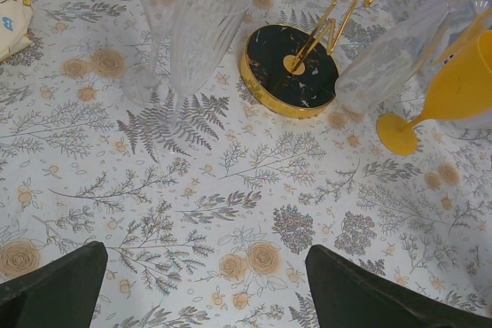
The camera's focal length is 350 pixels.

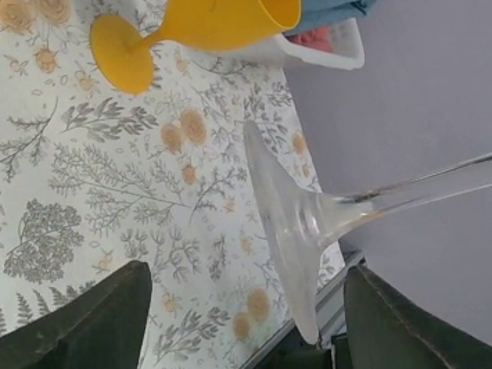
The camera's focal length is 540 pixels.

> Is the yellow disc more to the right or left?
left
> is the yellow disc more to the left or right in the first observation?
right
